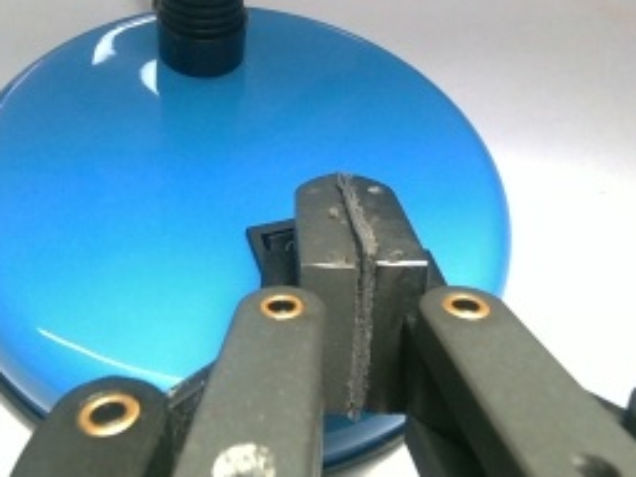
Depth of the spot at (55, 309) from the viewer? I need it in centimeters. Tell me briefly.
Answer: The camera sees the spot at (55, 309) at a depth of 10.2cm.
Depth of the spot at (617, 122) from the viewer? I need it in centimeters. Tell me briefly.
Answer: The camera sees the spot at (617, 122) at a depth of 20.3cm.
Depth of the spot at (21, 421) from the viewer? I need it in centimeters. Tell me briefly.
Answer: The camera sees the spot at (21, 421) at a depth of 11.1cm.
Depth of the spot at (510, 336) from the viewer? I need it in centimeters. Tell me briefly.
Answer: The camera sees the spot at (510, 336) at a depth of 6.7cm.
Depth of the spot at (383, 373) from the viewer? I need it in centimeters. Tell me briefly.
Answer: The camera sees the spot at (383, 373) at a depth of 8.0cm.
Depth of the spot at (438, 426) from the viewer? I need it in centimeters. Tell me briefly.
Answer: The camera sees the spot at (438, 426) at a depth of 7.1cm.
